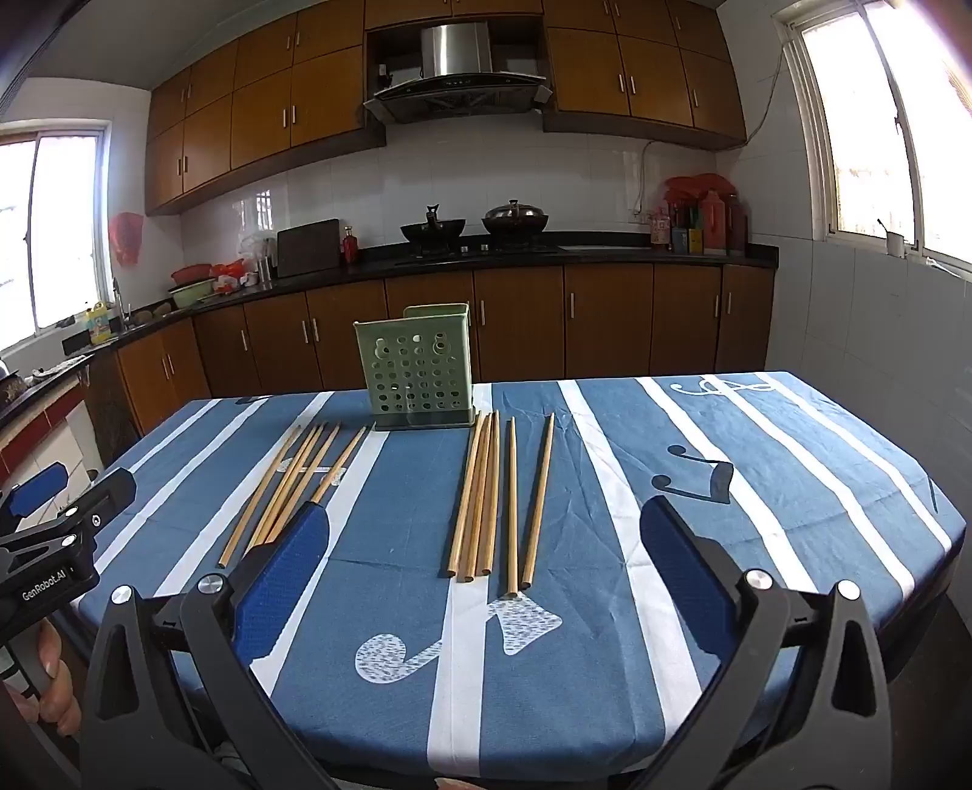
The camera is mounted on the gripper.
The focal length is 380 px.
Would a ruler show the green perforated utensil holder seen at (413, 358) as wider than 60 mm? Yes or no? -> Yes
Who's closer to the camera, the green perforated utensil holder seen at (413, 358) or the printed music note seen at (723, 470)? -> printed music note
